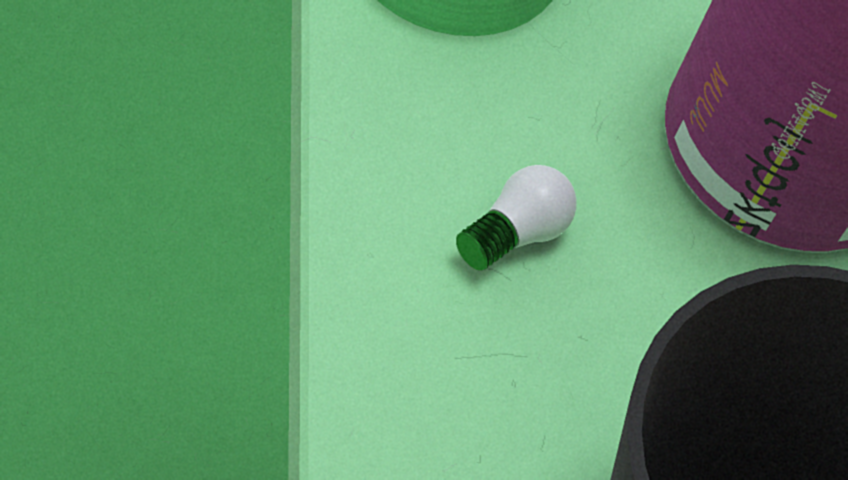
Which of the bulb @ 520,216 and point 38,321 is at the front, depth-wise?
The bulb @ 520,216 is in front.
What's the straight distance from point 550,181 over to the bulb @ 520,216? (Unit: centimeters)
~1.2 cm
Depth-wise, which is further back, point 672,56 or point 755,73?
Point 672,56 is more distant.
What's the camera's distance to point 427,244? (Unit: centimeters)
Roughly 52.6 cm.
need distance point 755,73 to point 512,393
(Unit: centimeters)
Looks like 10.1 cm.
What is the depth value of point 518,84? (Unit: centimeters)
55.8 cm from the camera.
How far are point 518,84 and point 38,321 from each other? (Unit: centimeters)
Somewhere around 92.6 cm.
